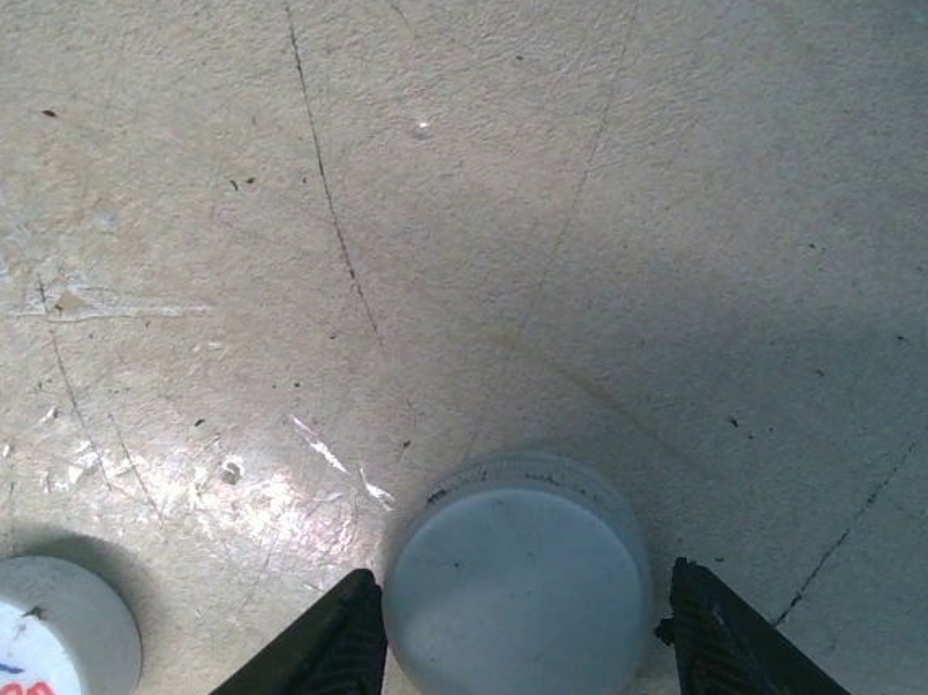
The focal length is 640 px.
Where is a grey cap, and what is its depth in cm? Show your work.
Position in the image: (515, 585)
Edges: (386, 591), (651, 591)
Apparent size = 651 − 386 = 265 px
Actual size ≈ 3.6 cm
Depth = focal length × actual size / apparent size = 640 × 3.6 / 265 = 8.7 cm
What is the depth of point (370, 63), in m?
0.090
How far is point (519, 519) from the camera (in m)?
0.084
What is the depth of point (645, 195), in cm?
9.1
